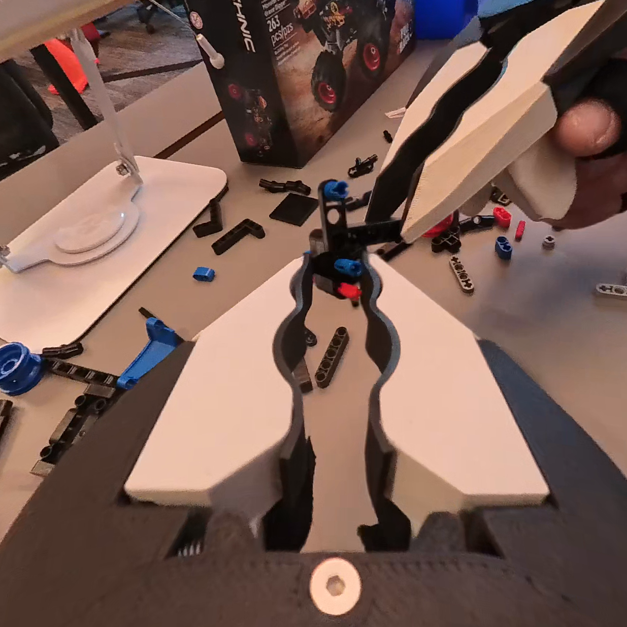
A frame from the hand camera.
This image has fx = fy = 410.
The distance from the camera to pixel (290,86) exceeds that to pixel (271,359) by 0.243 m.
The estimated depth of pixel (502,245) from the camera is 0.262 m.
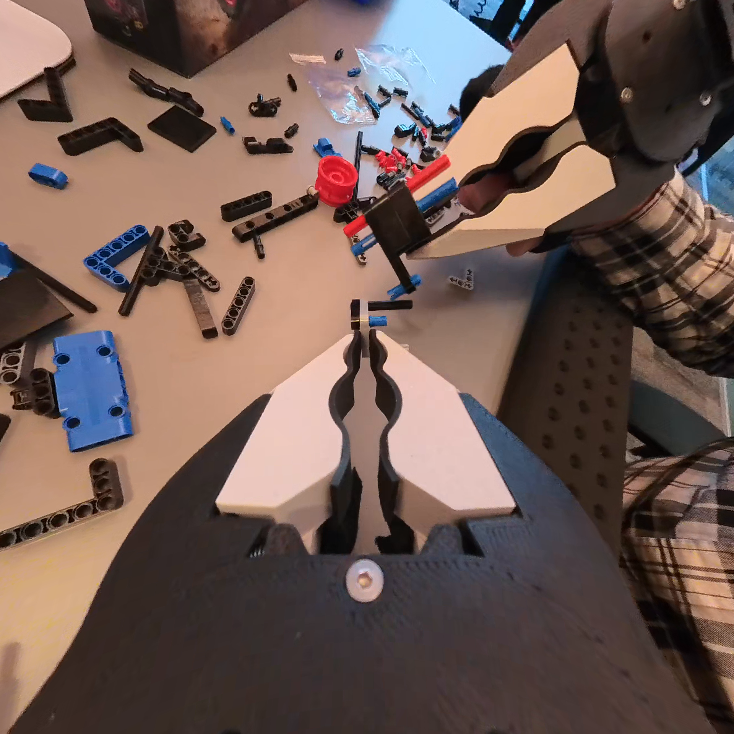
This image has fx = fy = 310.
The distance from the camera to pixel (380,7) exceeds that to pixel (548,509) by 0.333 m.
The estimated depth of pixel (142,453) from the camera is 0.148 m.
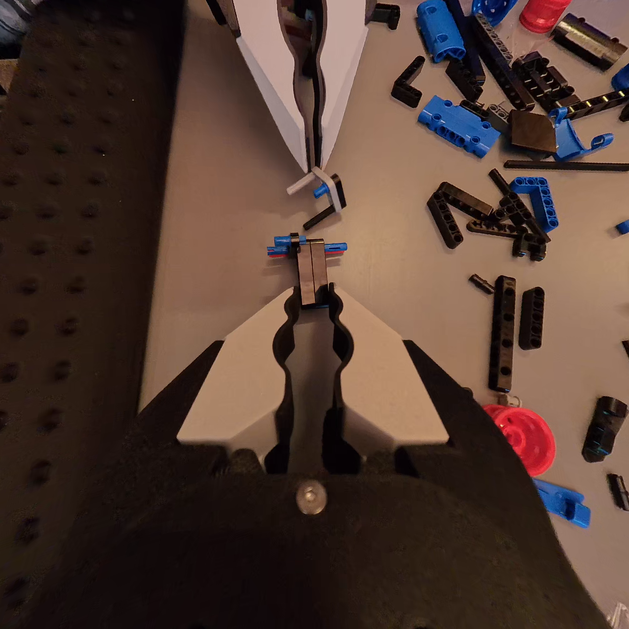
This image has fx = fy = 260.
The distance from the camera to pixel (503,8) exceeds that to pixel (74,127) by 0.057 m.
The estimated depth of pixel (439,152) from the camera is 0.194 m.
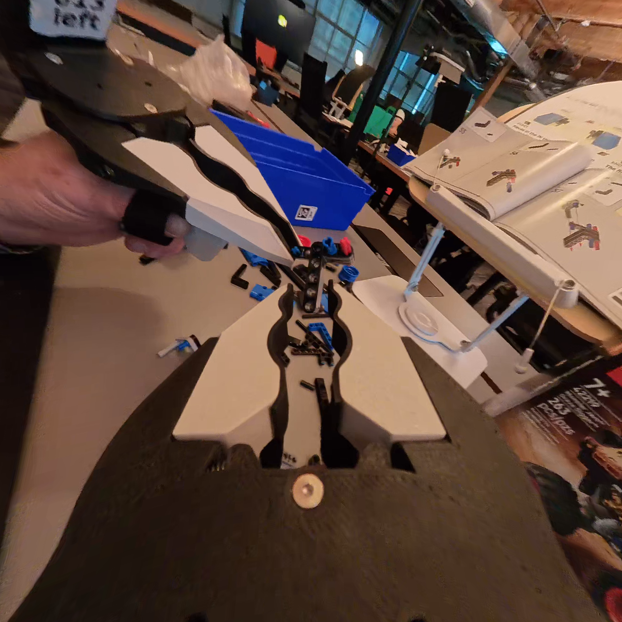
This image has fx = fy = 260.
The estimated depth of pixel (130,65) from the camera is 0.155 m.
